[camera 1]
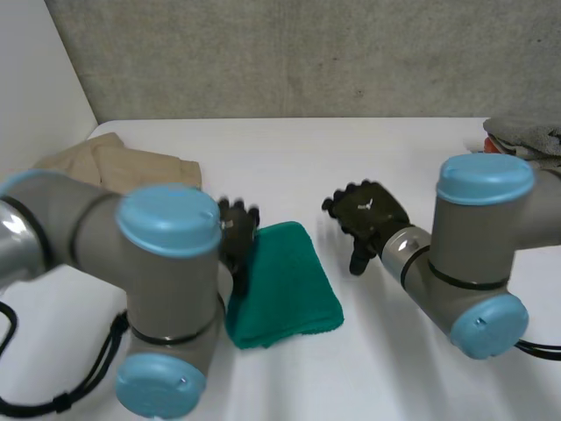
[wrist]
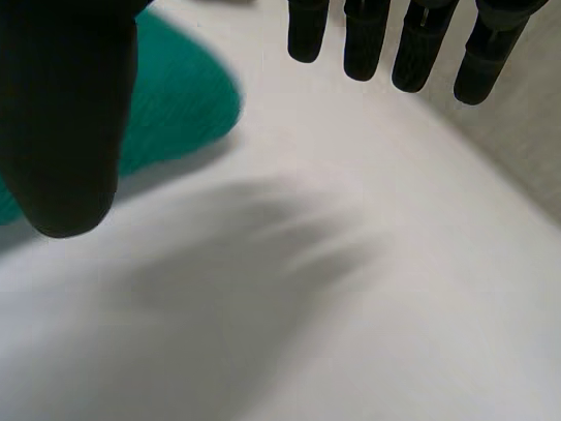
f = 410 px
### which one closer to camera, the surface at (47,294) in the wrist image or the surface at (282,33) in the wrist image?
The surface at (47,294) in the wrist image

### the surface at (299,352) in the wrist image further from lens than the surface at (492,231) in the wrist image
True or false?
False

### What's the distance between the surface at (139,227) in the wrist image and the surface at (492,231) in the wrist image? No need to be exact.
34cm

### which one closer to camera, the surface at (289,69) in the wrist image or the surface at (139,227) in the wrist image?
The surface at (139,227) in the wrist image

